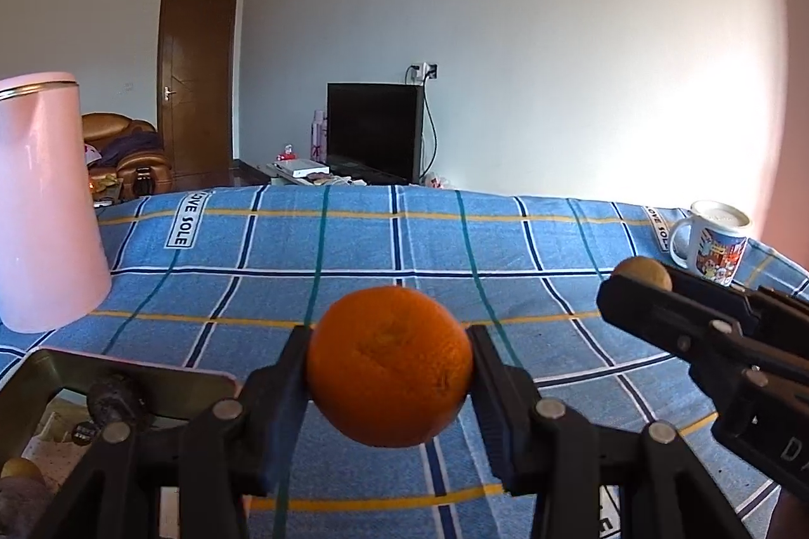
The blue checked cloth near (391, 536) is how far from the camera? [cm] Roughly 13.6 cm from the viewpoint.
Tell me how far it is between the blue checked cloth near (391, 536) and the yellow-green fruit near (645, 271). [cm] Looks like 15.5 cm.
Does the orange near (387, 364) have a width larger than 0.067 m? no
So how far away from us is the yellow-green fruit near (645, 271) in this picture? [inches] Close to 4.7 in.
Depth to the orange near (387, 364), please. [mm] Estimated at 89 mm.
